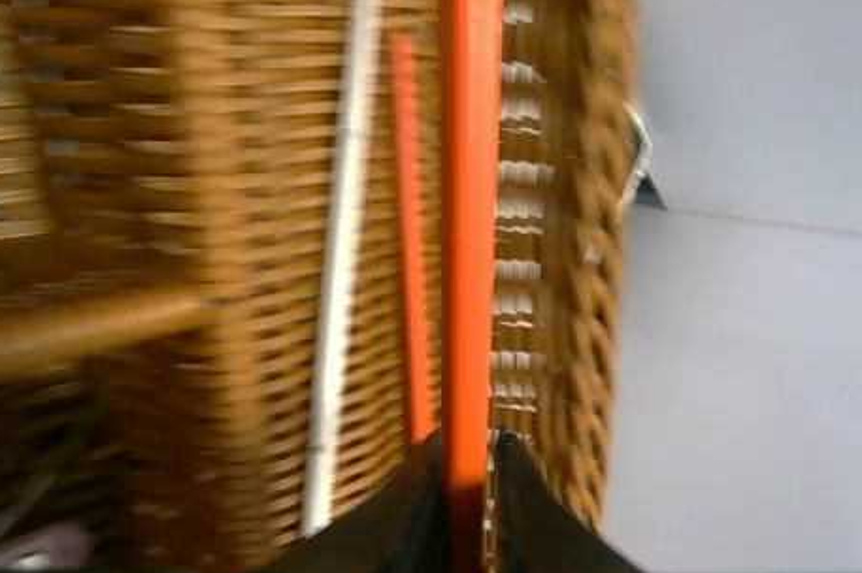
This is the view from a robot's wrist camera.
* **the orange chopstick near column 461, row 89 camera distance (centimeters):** 8.5
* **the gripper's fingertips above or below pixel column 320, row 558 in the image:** above
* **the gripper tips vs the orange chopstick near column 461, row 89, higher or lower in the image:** lower
